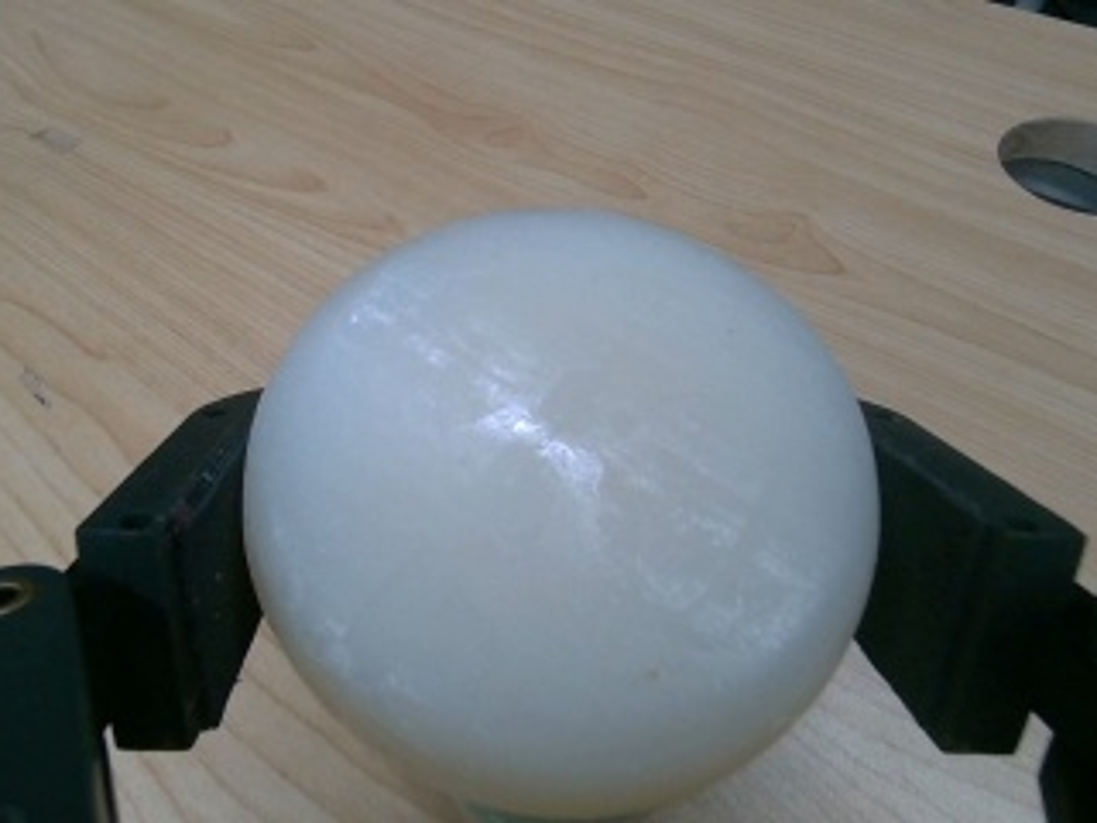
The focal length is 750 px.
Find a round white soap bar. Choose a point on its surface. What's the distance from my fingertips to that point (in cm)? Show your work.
Where the fingertips would meet: at (534, 454), depth ≈ 11.2 cm
Round white soap bar: at (560, 478), depth ≈ 6.8 cm
Forward = object depth − fingertip depth = 6.8 − 11.2 = -4.4 cm
Right of the fingertips ≈ -0.1 cm
Down from the fingertips ≈ 0.0 cm
Distance = √(forward² + right² + down²) = √((-4.4)² + (-0.1)² + 0.0²) = 4.4 cm
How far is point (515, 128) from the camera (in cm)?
27.7
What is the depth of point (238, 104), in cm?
29.7
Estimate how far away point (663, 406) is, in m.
0.07
